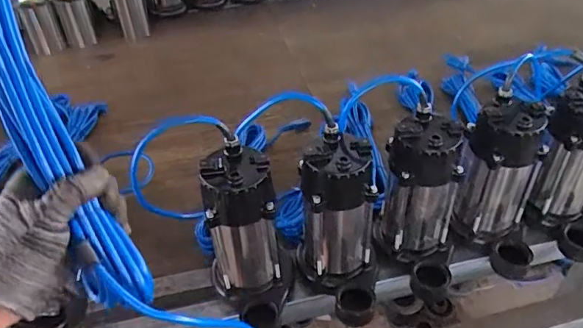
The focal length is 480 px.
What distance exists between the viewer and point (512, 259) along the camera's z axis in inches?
28.92

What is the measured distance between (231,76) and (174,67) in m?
0.161

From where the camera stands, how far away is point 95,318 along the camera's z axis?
2.354 feet

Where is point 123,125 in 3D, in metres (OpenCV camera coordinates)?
(-0.371, -0.085, 1.055)

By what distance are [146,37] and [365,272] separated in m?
1.057

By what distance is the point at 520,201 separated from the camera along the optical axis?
0.741 metres

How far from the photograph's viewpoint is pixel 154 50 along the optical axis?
54.60 inches

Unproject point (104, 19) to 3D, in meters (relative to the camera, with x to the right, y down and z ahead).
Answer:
(-0.563, -0.434, 1.434)

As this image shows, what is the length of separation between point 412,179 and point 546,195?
12.02 inches

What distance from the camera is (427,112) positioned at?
652mm

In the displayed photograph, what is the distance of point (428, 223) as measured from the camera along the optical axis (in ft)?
2.409

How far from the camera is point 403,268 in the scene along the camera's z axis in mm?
739

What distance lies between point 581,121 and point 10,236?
705 mm

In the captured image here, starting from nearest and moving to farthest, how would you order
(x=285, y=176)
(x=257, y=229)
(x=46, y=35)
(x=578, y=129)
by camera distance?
(x=257, y=229)
(x=578, y=129)
(x=285, y=176)
(x=46, y=35)

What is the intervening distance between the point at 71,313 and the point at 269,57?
858 millimetres

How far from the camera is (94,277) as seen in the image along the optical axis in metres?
0.428

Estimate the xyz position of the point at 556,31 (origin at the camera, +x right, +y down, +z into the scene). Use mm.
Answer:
(712, -357, 1282)

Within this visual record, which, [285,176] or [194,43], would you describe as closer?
[285,176]

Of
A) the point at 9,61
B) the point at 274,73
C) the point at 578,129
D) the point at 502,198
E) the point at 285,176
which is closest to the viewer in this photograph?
the point at 9,61

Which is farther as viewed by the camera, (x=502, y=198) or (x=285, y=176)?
(x=285, y=176)

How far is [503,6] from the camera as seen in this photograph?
132.7cm

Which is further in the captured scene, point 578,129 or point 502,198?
point 502,198

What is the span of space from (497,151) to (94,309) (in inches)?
24.72
